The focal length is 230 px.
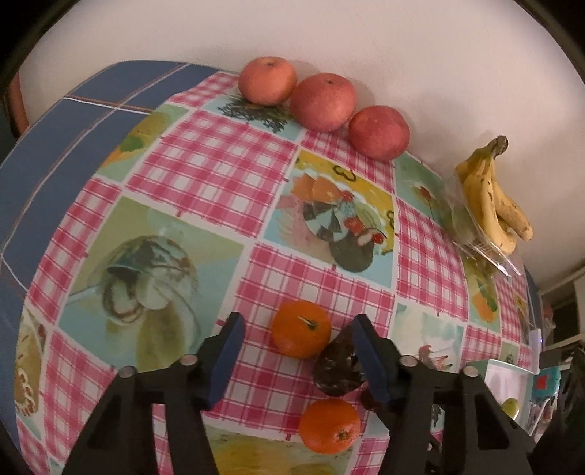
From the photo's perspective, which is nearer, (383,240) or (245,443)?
(245,443)

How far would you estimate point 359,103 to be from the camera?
26.8 cm

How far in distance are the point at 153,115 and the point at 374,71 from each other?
28.9 centimetres

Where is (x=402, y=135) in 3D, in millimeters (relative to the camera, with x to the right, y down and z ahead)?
(123, -142, 214)

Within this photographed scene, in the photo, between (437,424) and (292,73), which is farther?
(292,73)

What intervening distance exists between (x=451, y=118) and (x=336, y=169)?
0.756ft

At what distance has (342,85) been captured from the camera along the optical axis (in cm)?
19.4

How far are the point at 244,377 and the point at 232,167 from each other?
16.1 cm

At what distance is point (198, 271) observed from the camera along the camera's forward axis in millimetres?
138

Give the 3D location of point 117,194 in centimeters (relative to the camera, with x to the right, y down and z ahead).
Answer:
(-14.5, -5.0, 13.4)

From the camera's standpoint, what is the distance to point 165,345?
0.114 meters

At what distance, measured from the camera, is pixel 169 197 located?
0.148 meters

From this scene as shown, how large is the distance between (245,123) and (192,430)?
251 millimetres

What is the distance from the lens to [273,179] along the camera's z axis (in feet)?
0.600

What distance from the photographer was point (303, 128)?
0.236 meters

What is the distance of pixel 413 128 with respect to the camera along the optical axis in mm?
273

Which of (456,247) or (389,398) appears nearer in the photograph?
(389,398)
